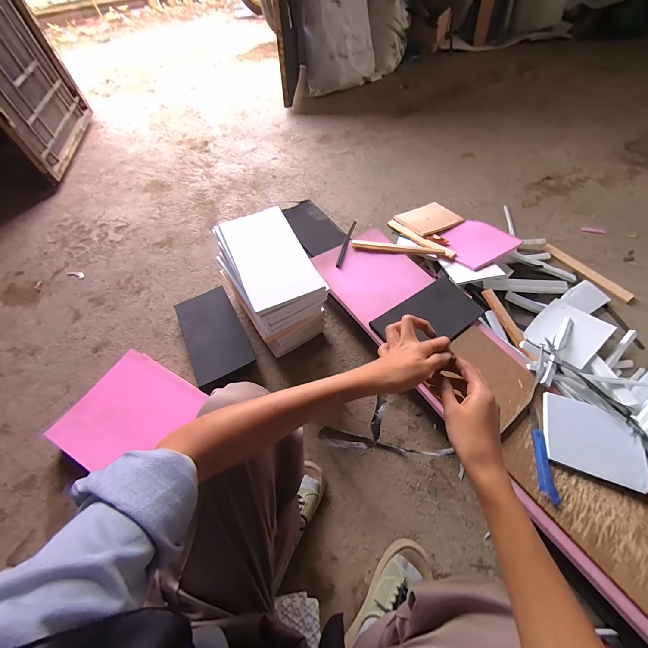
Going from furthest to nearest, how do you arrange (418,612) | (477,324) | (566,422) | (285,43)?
1. (285,43)
2. (477,324)
3. (566,422)
4. (418,612)

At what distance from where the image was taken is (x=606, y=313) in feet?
2.795

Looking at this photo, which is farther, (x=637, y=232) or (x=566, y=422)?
(x=637, y=232)

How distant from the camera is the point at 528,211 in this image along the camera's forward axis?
3.589ft

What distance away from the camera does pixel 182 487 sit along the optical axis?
0.810ft

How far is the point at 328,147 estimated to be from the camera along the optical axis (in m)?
1.347

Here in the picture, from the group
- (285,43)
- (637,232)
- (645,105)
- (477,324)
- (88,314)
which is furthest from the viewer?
(645,105)

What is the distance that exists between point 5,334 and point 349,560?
3.653 feet

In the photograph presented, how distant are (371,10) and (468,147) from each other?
3.690 feet

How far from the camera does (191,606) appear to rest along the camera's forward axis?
0.324m

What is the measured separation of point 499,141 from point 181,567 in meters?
1.823

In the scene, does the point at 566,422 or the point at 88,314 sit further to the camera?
the point at 88,314

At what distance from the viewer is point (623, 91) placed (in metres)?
1.564

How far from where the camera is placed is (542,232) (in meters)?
1.042

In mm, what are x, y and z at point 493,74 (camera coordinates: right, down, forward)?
(1026, -1515, 1749)

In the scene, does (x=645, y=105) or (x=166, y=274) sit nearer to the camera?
(x=166, y=274)

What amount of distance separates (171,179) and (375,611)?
153.4 centimetres

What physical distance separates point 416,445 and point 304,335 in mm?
394

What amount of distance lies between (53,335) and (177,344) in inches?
15.66

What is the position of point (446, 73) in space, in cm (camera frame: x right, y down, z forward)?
(76.6, -156.9, 180.8)

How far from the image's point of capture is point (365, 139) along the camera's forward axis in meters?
1.415

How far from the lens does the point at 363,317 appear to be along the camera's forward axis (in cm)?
74.2

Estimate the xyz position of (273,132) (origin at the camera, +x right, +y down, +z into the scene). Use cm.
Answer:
(-25.6, -97.0, 145.9)
